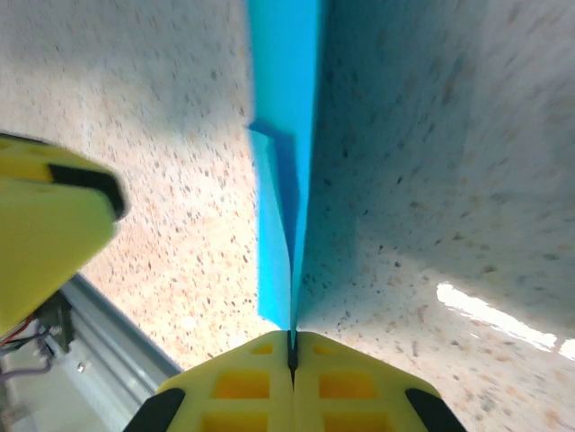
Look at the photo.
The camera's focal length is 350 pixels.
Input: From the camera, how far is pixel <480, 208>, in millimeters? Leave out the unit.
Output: 102
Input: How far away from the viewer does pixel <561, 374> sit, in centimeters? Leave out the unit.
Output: 9.8
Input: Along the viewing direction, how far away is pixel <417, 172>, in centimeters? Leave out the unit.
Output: 11.1
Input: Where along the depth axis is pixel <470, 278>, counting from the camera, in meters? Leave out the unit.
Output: 0.108
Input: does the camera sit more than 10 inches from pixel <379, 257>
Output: No.
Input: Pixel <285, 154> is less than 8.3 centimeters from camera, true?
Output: No.
